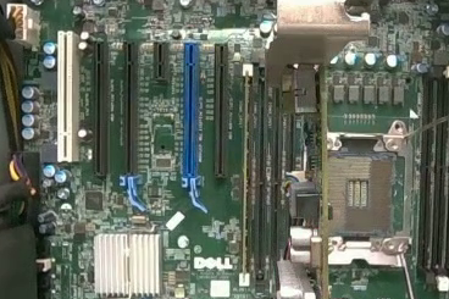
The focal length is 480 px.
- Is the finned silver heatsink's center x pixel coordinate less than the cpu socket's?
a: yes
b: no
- a
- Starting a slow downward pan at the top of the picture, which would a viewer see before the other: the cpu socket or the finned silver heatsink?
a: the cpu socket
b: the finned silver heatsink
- a
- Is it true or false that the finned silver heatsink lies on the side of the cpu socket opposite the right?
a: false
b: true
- b
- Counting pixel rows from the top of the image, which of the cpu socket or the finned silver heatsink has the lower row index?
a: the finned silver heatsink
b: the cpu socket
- b
